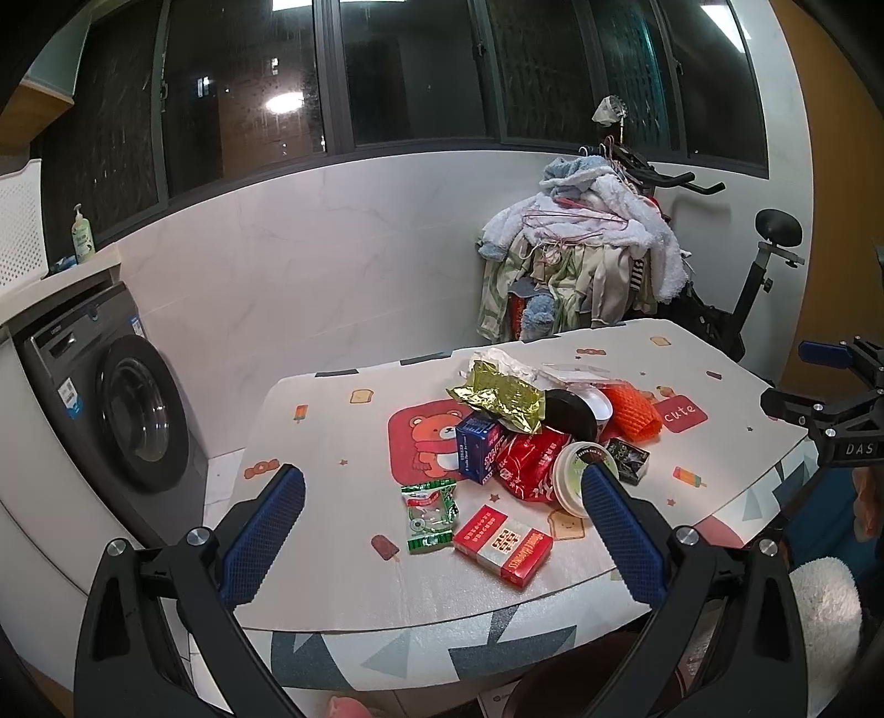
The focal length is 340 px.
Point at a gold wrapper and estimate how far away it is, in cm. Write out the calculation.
Position in the image: (495, 392)
Edge pixels: (466, 378), (544, 416)
Size in the image = √((544 - 466)² + (416 - 378)²) = 87 px
Actual size ≈ 10.4 cm
Depth = focal length · actual size / size in the image = 340 · 10.4 / 87 = 40.6 cm
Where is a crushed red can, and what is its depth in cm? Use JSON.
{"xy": [526, 459], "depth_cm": 38.5}
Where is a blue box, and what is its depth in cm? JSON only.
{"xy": [480, 432], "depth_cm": 37.2}
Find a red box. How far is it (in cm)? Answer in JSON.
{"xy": [508, 547], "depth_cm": 29.7}
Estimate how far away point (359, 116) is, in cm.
107.3
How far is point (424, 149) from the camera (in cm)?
111.7
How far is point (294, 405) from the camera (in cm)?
59.4
